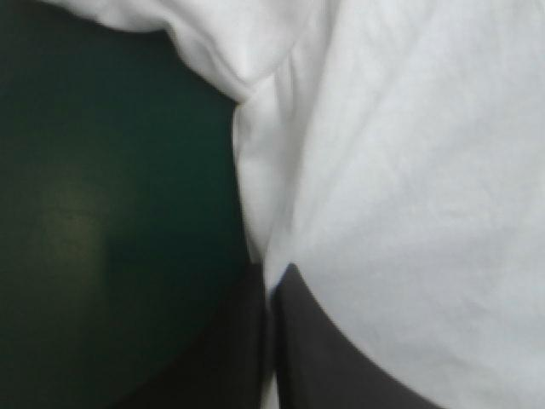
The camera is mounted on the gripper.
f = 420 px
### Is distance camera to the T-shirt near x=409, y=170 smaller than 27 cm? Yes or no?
Yes

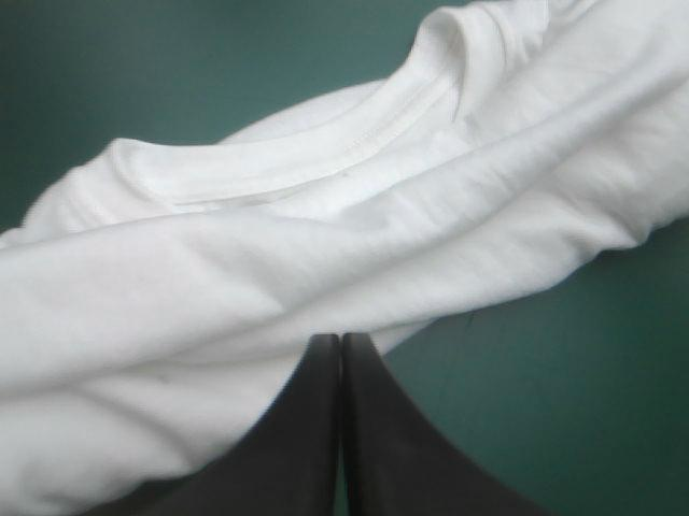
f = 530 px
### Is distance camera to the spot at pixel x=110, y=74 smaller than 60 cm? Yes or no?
Yes

